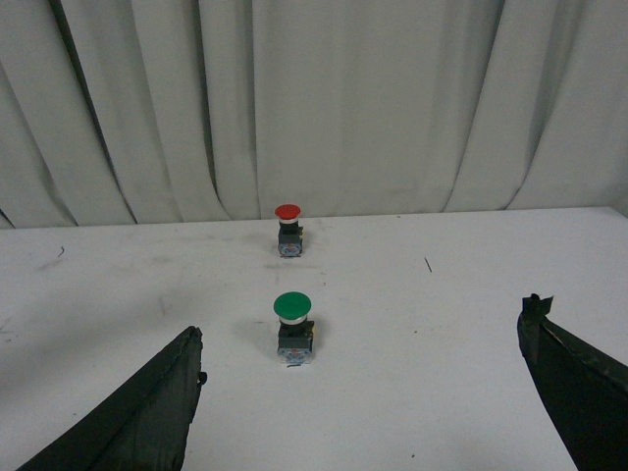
camera to pixel x=269, y=365 distance pls
0.428 meters.
How far does the camera sit from pixel x=49, y=413?
0.385 meters.
Tell me the distance between the camera and pixel x=2, y=138.
0.621 meters.
How far does pixel x=160, y=272 lie from the point of view of this shot?
0.585 meters.
Need to know how much deeper pixel x=503, y=159 is than pixel x=592, y=23.
0.122 meters.
Estimate the distance between the camera and pixel x=500, y=239.
0.637 meters.
